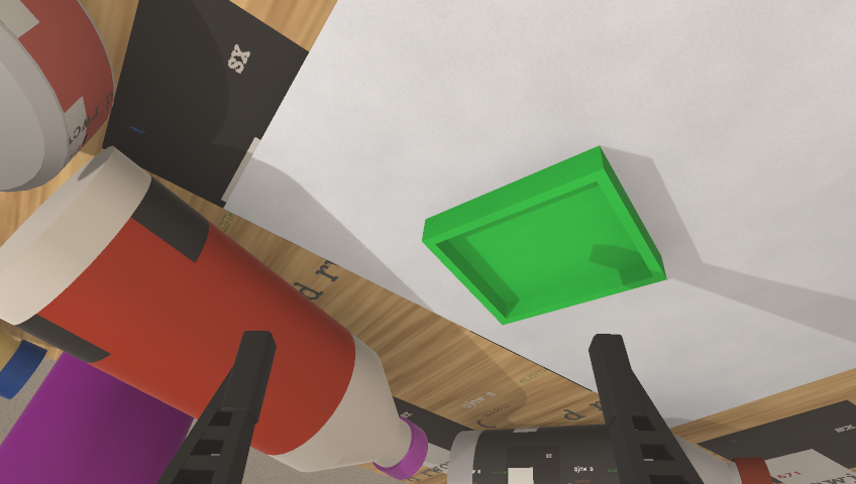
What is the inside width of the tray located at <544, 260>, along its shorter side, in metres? 0.053
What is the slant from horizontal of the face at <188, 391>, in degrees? 15
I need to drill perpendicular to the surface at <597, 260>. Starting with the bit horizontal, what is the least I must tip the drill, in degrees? 90
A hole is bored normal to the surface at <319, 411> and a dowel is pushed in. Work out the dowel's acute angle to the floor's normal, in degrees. 50
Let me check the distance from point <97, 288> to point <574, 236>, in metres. 0.160
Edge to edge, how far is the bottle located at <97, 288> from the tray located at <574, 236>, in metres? 0.063
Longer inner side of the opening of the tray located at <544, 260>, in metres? 0.062
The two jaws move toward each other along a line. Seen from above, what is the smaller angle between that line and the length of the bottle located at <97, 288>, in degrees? 55
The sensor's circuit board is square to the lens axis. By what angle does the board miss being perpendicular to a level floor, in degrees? 42
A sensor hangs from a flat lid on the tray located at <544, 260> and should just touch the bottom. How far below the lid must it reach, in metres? 0.008
